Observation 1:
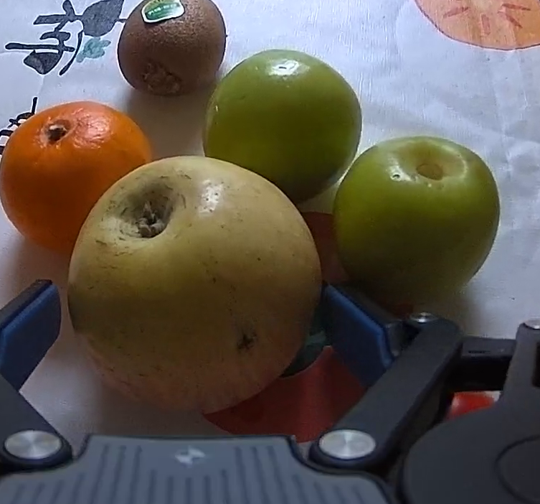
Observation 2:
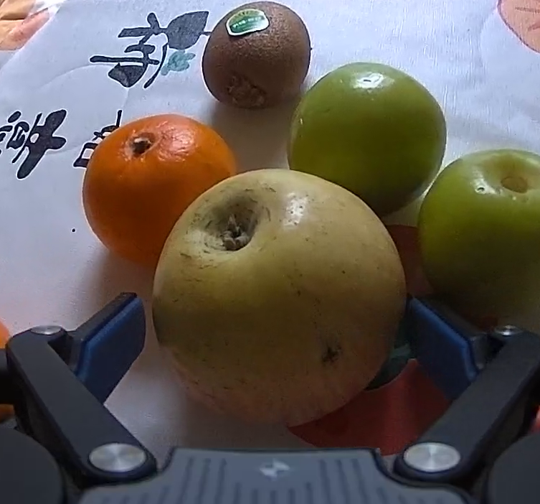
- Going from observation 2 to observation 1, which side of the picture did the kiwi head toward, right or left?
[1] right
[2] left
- 2
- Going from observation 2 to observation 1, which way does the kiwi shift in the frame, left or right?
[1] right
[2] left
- 2
